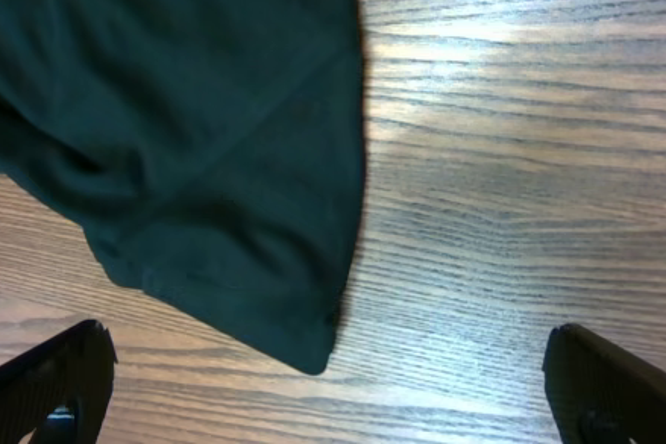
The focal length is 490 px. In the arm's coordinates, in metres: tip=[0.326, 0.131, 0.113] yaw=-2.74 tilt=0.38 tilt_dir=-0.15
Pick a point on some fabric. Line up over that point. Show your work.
Fabric: at (105, 52)
Going straight down, the gripper lands at: (424, 190)
Offset right in the picture ≈ -0.153 m
Offset up in the picture ≈ 0.056 m
Picture right, in the arm's axes = (cos(yaw), sin(yaw)) = (cos(-2.74), sin(-2.74)) = (-0.920, -0.391)
Picture up, in the arm's axes = (-sin(yaw), cos(yaw)) = (0.391, -0.920)
Move = offset right * picture right + offset up * picture up = -0.153 * (-0.920, -0.391) + 0.056 * (0.391, -0.920) = (0.163, 0.008) m
Goal = tip + move = (0.326, 0.131) + (0.163, 0.008) = (0.489, 0.139) m
Length of the move = sqrt(0.163^2 + 0.008^2) = 0.163 m
Lined up before moving (within 0.02 m)? 0.163 >= 0.02, so no
